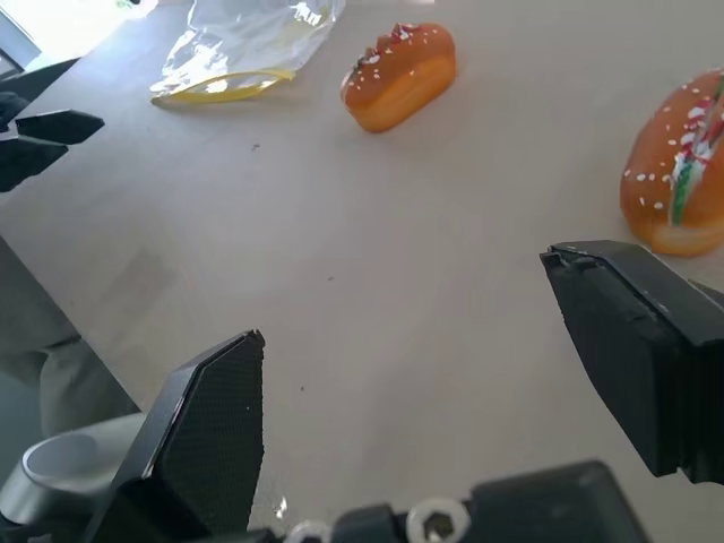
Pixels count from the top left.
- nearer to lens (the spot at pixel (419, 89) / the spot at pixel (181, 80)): spot at pixel (419, 89)
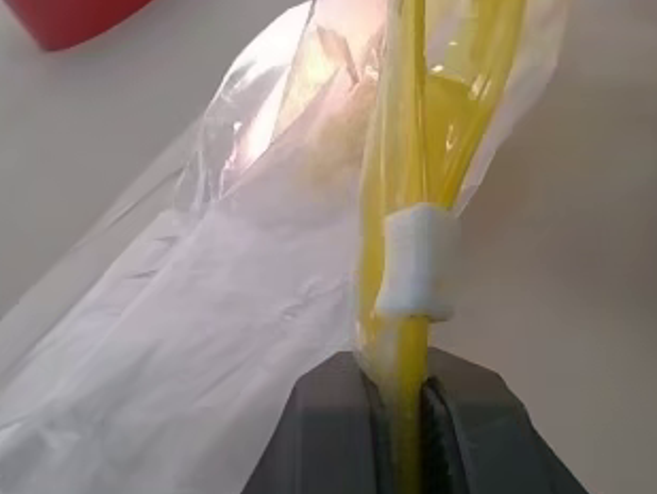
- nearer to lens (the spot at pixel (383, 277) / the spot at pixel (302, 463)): spot at pixel (302, 463)
